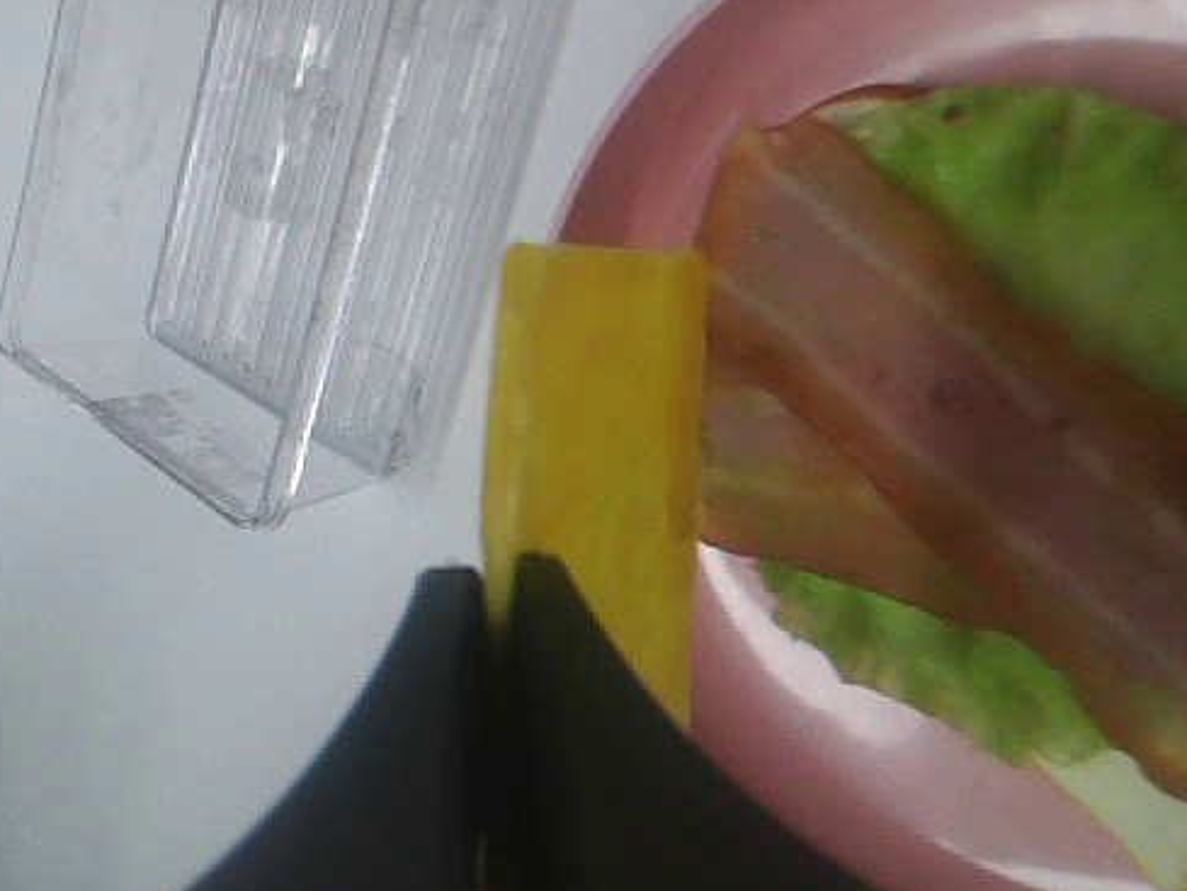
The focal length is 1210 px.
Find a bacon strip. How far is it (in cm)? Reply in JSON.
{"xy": [1042, 469], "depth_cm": 20.7}
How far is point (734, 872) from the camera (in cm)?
6.8
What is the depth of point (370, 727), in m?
0.09
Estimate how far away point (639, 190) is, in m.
0.27
